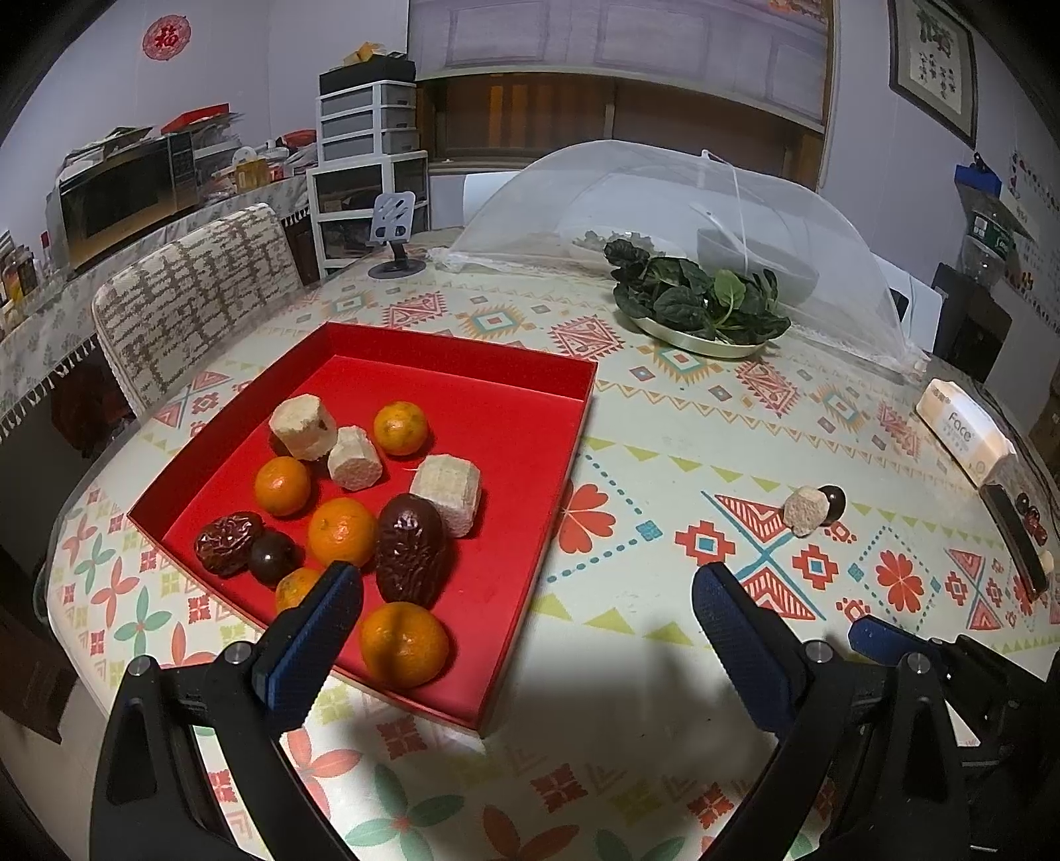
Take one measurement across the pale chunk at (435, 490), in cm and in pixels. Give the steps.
True span ≈ 3.4 cm
Edges: (411, 483), (478, 504)
Span in pixels = √((478 - 411)² + (504 - 483)²) = 70 px
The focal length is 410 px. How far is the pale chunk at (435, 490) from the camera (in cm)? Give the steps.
Distance = focal length × true span / span in pixels = 410 × 3.4 / 70 = 19.9 cm
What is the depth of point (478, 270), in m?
0.495
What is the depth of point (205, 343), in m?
0.476
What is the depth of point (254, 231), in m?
0.514
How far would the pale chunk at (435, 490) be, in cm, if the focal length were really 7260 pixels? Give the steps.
Distance = focal length × true span / span in pixels = 7260 × 3.4 / 70 = 352.6 cm
